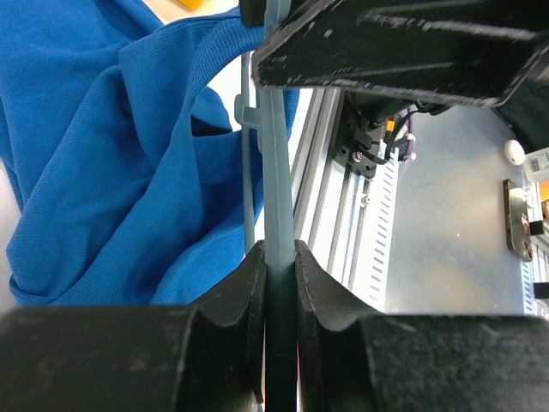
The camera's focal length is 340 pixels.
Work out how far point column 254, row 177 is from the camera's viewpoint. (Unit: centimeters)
It's roughly 23.0 centimeters from the lens.
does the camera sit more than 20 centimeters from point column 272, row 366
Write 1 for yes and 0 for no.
0
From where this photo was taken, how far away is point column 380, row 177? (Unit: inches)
Estimated at 16.9 inches.
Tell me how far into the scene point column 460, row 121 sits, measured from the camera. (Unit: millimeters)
The depth is 607 millimeters.
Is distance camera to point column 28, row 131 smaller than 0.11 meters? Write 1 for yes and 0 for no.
0
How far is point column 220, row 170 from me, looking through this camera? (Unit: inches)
It's roughly 9.6 inches from the lens.
